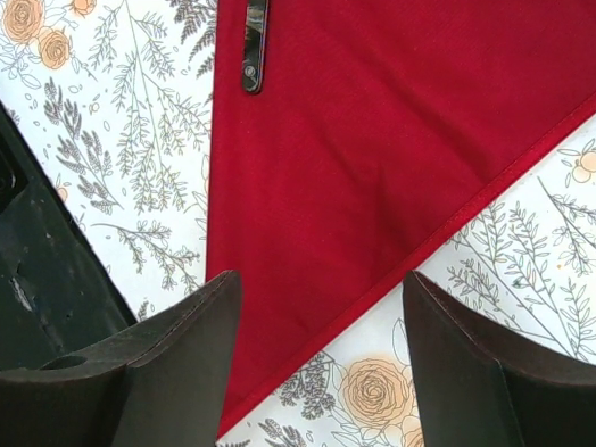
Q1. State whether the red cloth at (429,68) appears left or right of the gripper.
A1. right

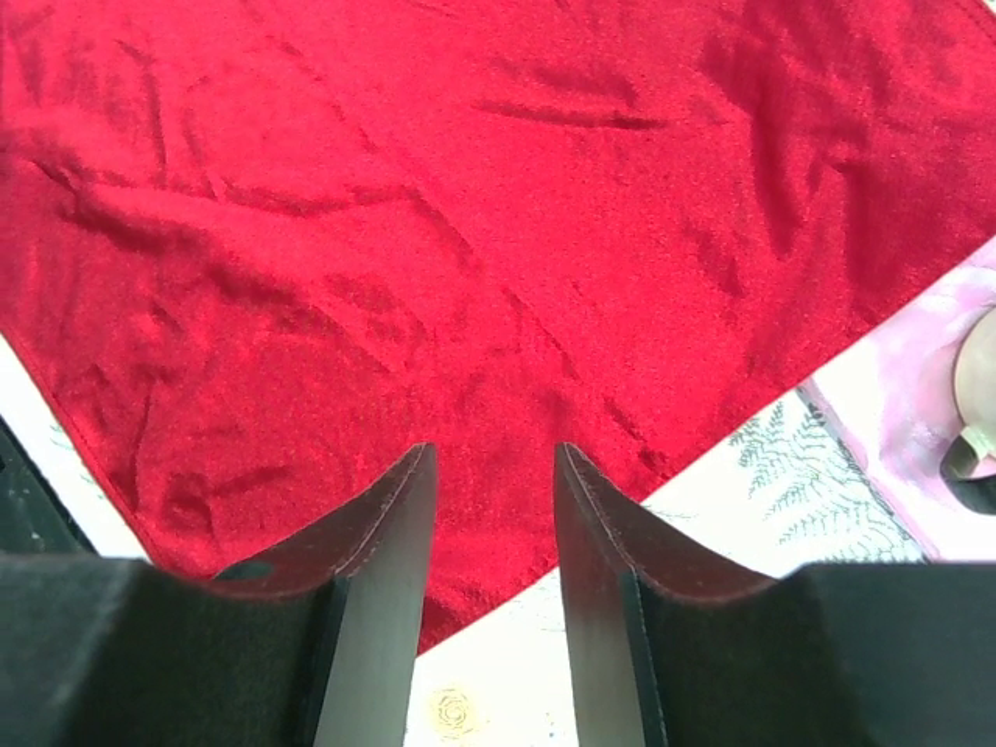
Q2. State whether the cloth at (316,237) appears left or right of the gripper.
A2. left

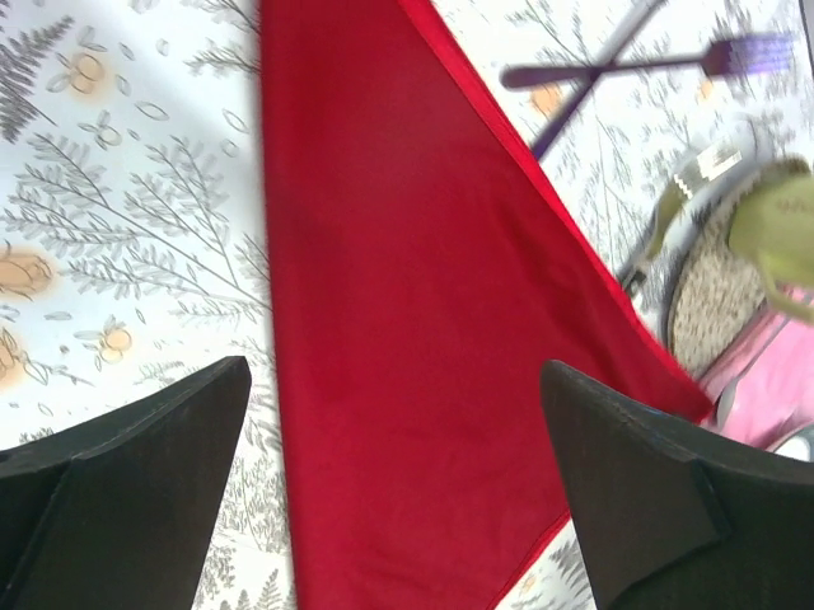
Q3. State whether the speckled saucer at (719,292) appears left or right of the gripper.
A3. right

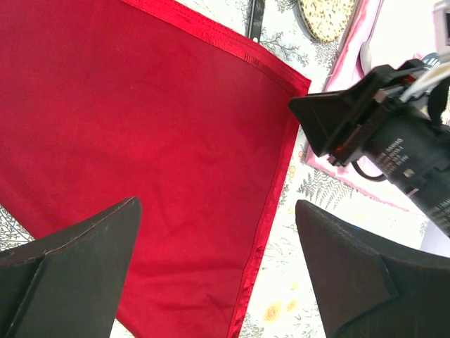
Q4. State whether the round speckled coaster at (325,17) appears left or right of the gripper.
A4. right

